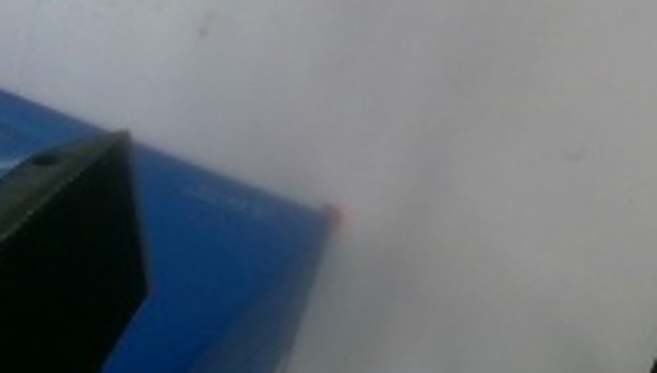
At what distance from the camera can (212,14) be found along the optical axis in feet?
0.985

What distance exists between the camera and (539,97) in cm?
27.6

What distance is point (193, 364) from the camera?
0.597 feet

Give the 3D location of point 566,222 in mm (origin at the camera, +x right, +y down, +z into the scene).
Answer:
(96, 15, 284)

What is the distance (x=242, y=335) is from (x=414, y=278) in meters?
0.105

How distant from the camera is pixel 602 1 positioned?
0.865 feet

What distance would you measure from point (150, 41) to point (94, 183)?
0.761ft

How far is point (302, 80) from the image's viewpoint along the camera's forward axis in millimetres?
297

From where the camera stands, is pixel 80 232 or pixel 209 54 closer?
pixel 80 232

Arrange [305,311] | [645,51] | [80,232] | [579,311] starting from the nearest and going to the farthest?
1. [80,232]
2. [645,51]
3. [579,311]
4. [305,311]

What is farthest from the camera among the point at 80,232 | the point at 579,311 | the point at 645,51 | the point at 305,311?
the point at 305,311

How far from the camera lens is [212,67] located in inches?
11.99

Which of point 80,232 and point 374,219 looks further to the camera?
point 374,219

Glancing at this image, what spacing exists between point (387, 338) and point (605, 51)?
0.490 feet

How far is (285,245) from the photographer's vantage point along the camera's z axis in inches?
10.39

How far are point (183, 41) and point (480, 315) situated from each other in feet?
0.557

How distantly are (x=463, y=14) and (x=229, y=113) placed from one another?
106 millimetres

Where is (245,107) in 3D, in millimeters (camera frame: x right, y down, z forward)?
(-34, -34, 305)

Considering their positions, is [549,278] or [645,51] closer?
[645,51]

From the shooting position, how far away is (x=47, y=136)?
0.285 meters

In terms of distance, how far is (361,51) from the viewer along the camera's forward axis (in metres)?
0.289

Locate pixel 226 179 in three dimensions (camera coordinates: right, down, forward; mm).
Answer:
(-42, -3, 308)
